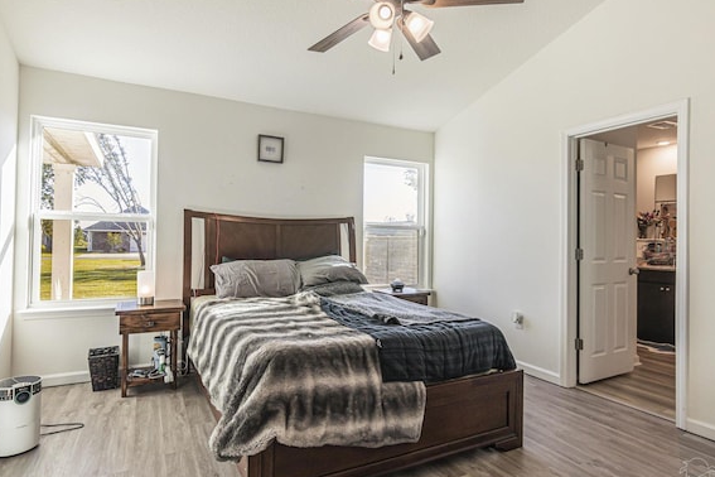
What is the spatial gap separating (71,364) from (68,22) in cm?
260

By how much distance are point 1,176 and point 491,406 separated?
357 centimetres

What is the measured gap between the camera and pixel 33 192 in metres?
3.32

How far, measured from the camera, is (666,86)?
115 inches

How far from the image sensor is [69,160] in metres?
3.51

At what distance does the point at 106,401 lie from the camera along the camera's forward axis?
3071 mm

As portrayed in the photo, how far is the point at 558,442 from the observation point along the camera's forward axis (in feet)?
8.59

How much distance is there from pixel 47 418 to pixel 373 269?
316cm

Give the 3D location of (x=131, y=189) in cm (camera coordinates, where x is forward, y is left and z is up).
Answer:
(372, 203, 44)

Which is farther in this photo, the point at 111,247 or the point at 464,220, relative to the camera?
the point at 464,220

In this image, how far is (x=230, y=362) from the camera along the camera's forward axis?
2186mm

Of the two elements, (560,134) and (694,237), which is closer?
(694,237)

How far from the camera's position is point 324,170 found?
4.47 meters

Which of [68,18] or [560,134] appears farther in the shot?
[560,134]

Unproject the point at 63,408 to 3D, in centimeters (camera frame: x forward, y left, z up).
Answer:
(292, 206, -119)

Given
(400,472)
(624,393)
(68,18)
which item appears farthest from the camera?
(624,393)

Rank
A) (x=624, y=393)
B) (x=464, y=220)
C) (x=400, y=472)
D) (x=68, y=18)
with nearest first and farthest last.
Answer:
(x=400, y=472), (x=68, y=18), (x=624, y=393), (x=464, y=220)

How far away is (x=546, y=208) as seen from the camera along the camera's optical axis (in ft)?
12.3

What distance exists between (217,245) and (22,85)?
6.40 ft

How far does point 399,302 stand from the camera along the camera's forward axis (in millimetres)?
3325

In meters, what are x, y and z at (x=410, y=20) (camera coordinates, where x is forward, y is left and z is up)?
(2.30, -0.29, 1.19)

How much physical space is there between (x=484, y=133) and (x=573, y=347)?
2206 mm

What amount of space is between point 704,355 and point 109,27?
4.50m
